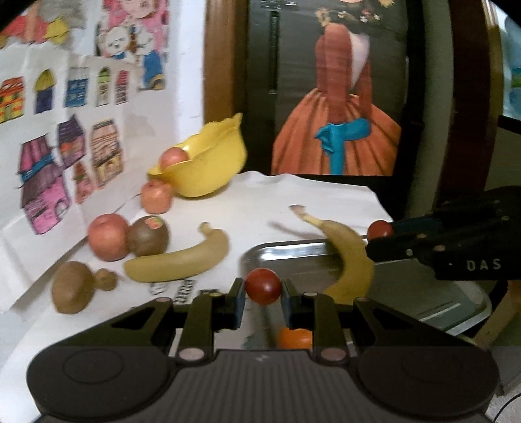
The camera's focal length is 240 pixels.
The large brown kiwi at <147, 238> or the cherry tomato at <263, 285>: which one is nearer the camera?
Answer:
the cherry tomato
How far does the camera sit from the small apple at <107, 231>?
Answer:
about 26.7 cm
Estimate how far from the lens the white cloth at <252, 212> is.
Answer:
about 43.6 cm
Let's figure out how wide the cherry tomato at <263, 285> is.
Answer:
about 2.1 cm
